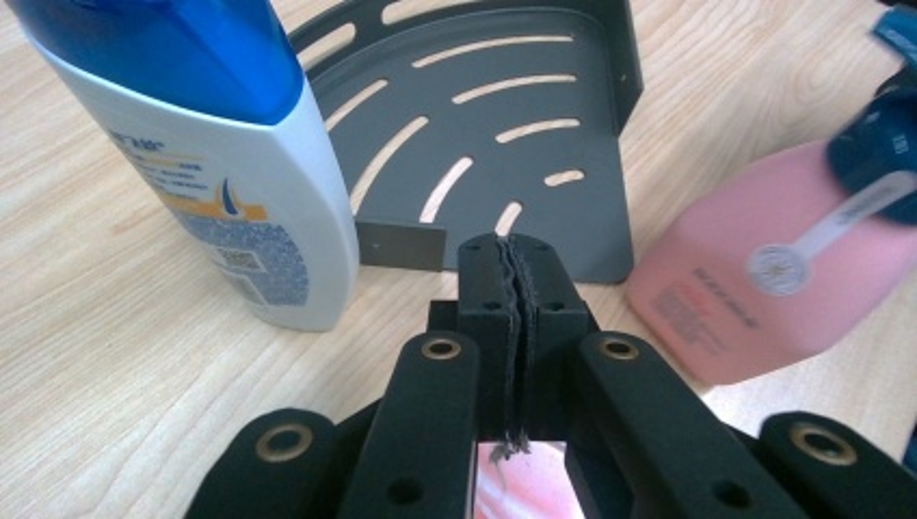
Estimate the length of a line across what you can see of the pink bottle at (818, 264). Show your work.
True size ≈ 6.5 cm
Edge pixels: (753, 167), (857, 321)
Size in the image = √((857 − 753)² + (321 − 167)²) = 186 px
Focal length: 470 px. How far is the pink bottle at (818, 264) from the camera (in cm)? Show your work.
Distance from the camera = focal length × true size / size in the image = 470 × 6.5 / 186 = 16.4 cm
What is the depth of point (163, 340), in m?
0.212
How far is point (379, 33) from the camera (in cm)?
31.1
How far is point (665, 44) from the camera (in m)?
0.343
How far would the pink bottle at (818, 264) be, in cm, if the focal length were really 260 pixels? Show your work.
Distance from the camera = focal length × true size / size in the image = 260 × 6.5 / 186 = 9.1 cm
